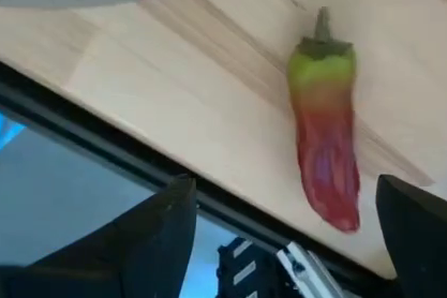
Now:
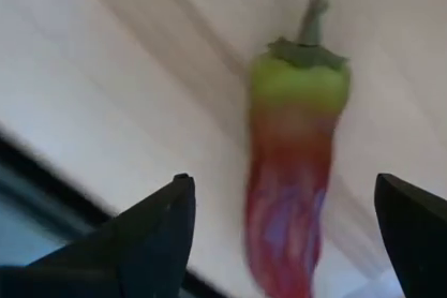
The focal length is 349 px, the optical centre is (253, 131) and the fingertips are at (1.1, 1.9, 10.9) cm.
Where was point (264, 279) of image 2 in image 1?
[320, 208]
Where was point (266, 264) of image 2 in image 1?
[320, 194]
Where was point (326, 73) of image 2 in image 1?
[336, 59]
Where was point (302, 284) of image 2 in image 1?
[349, 207]
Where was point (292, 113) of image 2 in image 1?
[318, 89]
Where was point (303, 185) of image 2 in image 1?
[336, 136]
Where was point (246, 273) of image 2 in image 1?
[307, 205]
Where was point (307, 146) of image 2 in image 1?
[334, 109]
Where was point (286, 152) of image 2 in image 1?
[320, 116]
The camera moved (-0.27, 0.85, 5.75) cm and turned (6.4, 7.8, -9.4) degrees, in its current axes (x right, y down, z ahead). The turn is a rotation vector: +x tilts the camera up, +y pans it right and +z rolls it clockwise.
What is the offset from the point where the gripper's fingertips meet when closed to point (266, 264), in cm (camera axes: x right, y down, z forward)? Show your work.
In image 1: (320, 194)
Lens distortion: small
Without the rotation = (320, 194) rotated by (-6.4, -7.8, 9.4) degrees = (259, 240)
Disparity in y = 240 - 264 = -24 px
Pixels from centre = 240 - 131 = 109 px
Depth = (focal length × move down - pixels from centre × move ahead) / disparity = (349 × 0.85 - 109 × 5.75) / (-24) = (296.65 - 626.75) / (-24) = -330.1 / (-24) = 13.8 cm
Right of the camera = (x - centre x) × depth / focal length = (266 - 253) × 13.8 / 349 = 0.5 cm
Down from the camera = (y - centre y) × depth / focal length = (264 - 131) × 13.8 / 349 = 5.3 cm
From the fingertips = (right, down, depth) - fingertips = (0.5, 5.3, 13.8) - (1.1, 1.9, 10.9) = (-0.6, 3.4, 2.9) cm
Between the fingers? no
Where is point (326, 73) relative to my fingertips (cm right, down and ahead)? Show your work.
In image 1: (336, 59)
Lens distortion: small
Without the rotation = (336, 59) rotated by (-6.4, -7.8, 9.4) degrees = (293, 110)
Disparity in y = 110 - 73 = 37 px
Pixels from centre = 110 - 131 = -21 px
Depth = (focal length × move down - pixels from centre × move ahead) / disparity = (349 × 0.85 - (-21) × 5.75) / 37 = (296.65 - (-120.75)) / 37 = 417.4 / 37 = 11.3 cm
Right of the camera = (x - centre x) × depth / focal length = (326 - 253) × 11.3 / 349 = 2.4 cm
Down from the camera = (y - centre y) × depth / focal length = (73 - 131) × 11.3 / 349 = -1.9 cm
From the fingertips = (right, down, depth) - fingertips = (2.4, -1.9, 11.3) - (1.1, 1.9, 10.9) = (1.3, -3.8, 0.4) cm
Between the fingers? no
